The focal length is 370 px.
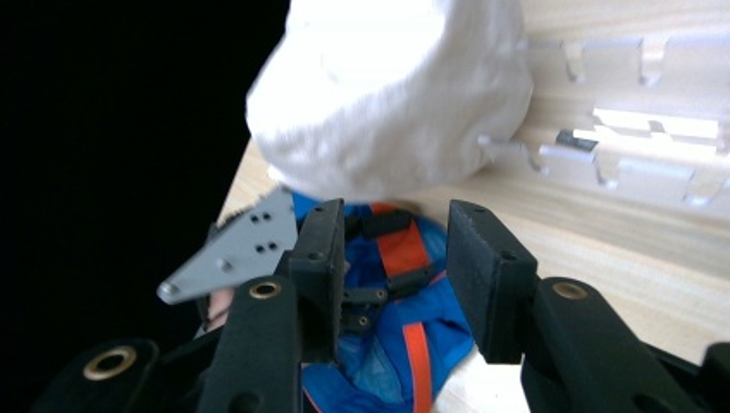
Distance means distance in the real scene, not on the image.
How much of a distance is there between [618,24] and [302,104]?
22.6cm

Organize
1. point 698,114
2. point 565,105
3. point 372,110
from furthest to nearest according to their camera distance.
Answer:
point 565,105 > point 698,114 > point 372,110

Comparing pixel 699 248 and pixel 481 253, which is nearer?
pixel 481 253

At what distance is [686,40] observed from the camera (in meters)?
0.225

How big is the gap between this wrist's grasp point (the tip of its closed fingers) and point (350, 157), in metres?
0.086

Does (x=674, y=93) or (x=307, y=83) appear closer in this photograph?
(x=307, y=83)

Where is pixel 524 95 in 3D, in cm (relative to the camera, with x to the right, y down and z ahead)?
(10.2, -7.1, 23.7)

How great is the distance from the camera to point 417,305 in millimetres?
267

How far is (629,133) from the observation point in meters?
0.232

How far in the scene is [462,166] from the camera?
0.234 meters

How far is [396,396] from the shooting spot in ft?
0.928

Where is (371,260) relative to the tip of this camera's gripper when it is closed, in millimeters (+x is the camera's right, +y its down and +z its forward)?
(-3, 36, 197)

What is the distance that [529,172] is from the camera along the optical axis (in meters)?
0.268

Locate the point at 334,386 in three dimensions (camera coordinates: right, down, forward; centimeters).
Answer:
(-2.3, 14.3, 29.7)

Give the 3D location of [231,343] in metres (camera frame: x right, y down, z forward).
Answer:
(-0.021, 0.021, 0.058)

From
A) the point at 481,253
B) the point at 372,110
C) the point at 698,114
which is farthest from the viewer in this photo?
the point at 698,114

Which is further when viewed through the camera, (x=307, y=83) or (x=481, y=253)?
(x=307, y=83)

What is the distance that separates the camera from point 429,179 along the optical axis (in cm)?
22.7

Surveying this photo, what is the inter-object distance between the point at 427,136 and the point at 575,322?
0.497 feet

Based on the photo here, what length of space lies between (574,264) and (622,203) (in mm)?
46

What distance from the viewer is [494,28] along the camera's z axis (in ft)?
0.682

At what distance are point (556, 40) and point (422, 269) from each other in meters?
0.198

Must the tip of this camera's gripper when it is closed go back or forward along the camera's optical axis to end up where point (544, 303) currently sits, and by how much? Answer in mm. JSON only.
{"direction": "back", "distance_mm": 45}

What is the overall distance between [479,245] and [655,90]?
228 millimetres

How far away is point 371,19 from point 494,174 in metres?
0.151

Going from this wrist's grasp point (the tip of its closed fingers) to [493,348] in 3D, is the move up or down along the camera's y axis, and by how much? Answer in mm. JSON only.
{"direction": "down", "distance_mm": 21}

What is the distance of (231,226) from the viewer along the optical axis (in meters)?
0.209
